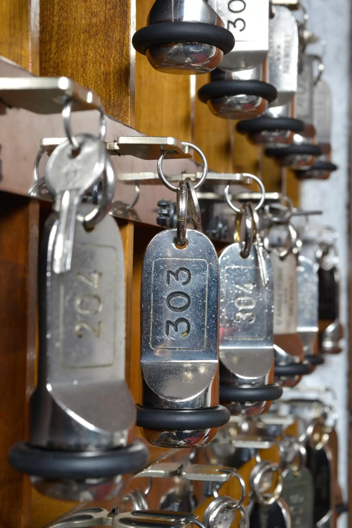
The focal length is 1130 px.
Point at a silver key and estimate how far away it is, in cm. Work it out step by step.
Pixel: (72, 189)
Edge pixels: (56, 273), (82, 134)
Span in pixels = sqrt((82 - 56)^2 + (273 - 134)^2) = 141 px
True span: about 4.6 cm
Depth = focal length * true span / span in pixels = 1130 * 4.6 / 141 = 36.9 cm
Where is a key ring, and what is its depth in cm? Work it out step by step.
Pixel: (105, 199)
Edge pixels: (92, 228), (111, 162)
Span in pixels = sqrt((111 - 92)^2 + (228 - 162)^2) = 69 px
True span: about 2.3 cm
Depth = focal length * true span / span in pixels = 1130 * 2.3 / 69 = 37.7 cm
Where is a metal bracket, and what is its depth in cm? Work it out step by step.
Pixel: (134, 147)
Edge pixels: (39, 143), (192, 150)
Span in pixels = sqrt((192 - 39)^2 + (150 - 143)^2) = 153 px
True span: about 6.7 cm
Depth = focal length * true span / span in pixels = 1130 * 6.7 / 153 = 49.5 cm
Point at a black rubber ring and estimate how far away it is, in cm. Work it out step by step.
Pixel: (77, 461)
Edge pixels: (9, 461), (146, 461)
Span in pixels = 146 - 9 = 137 px
True span: about 4.5 cm
Depth = focal length * true span / span in pixels = 1130 * 4.5 / 137 = 37.1 cm
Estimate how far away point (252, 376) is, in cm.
55.4
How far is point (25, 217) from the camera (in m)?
0.470
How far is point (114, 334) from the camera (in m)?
0.389
